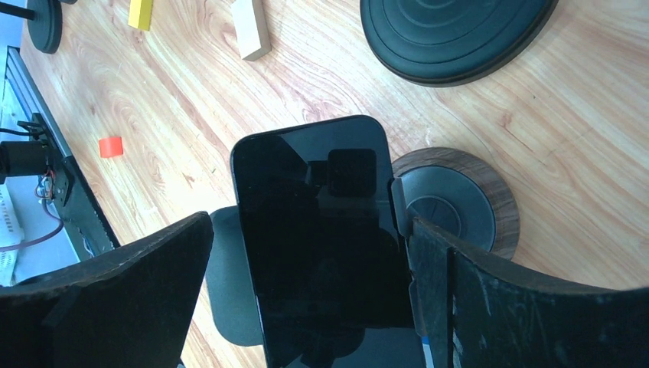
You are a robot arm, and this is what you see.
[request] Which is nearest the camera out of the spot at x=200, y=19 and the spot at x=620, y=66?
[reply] The spot at x=620, y=66 is closer to the camera.
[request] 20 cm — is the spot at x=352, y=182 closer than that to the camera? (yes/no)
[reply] Yes.
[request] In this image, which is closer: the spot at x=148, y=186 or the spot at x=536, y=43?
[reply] The spot at x=536, y=43 is closer.
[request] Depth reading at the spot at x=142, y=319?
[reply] 9.5 cm from the camera.
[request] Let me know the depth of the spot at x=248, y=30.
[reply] I'd estimate 27.6 cm.
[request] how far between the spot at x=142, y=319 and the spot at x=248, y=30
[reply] I get 24.8 cm.
